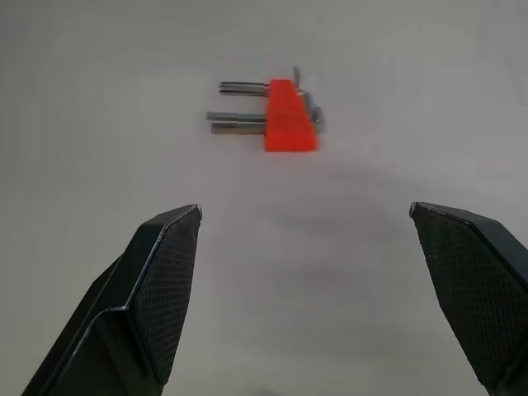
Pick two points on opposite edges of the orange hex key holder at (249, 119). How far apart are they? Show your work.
Physical size ≈ 7.3 cm
Endpoints: (211, 127), (318, 106)
Size in the image = √((318 - 211)² + (127 - 106)²) = 109 px
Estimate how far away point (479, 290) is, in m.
0.070
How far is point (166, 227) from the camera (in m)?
0.074
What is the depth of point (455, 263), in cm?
7.9
